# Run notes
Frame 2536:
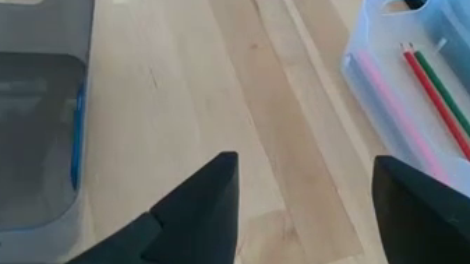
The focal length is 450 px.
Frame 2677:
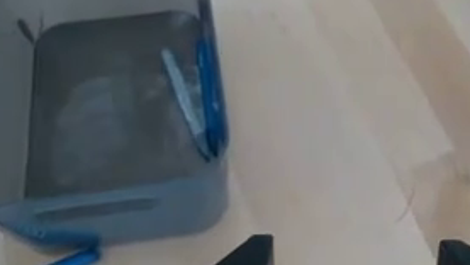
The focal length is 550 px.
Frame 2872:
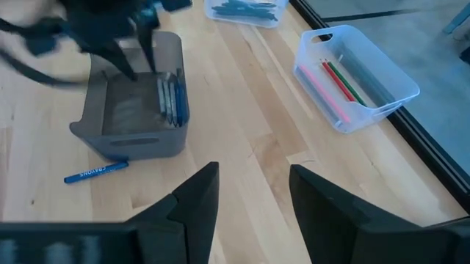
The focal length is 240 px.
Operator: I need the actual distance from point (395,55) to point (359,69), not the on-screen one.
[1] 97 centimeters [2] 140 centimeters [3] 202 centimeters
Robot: [3]
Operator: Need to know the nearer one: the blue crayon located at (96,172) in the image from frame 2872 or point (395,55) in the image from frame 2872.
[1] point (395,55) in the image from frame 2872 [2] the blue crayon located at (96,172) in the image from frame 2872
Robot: [2]
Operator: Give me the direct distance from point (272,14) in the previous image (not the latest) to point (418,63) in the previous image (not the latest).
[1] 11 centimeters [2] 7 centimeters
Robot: [1]
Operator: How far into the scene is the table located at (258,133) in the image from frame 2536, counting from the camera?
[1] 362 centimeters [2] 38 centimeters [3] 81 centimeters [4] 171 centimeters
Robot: [2]
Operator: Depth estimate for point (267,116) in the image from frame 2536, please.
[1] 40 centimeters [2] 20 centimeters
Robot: [1]
